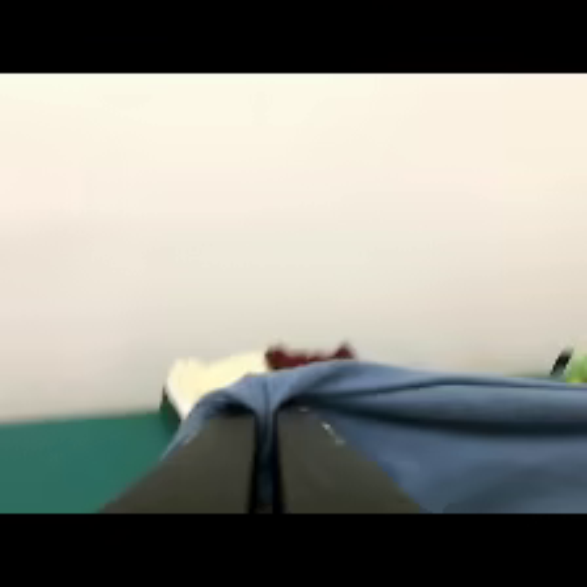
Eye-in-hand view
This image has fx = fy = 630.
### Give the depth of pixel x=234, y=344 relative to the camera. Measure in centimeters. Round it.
62 cm.

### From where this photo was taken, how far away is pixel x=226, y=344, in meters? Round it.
0.62 m.

